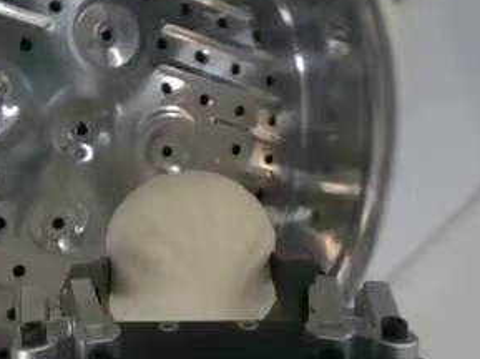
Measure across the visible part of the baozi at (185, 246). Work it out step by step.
True span ~ 7.0 cm
Endpoints: (107, 248), (274, 244)
Apparent span = sqrt((274 - 107)**2 + (248 - 244)**2) = 167 px
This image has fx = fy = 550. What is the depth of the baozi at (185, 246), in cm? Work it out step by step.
Depth = focal length * true span / apparent span = 550 * 7.0 / 167 = 23.1 cm
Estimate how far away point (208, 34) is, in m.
0.31
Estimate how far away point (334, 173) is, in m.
0.32
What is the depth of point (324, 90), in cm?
31.7
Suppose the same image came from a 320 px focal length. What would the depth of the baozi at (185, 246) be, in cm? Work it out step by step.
Depth = focal length * true span / apparent span = 320 * 7.0 / 167 = 13.4 cm
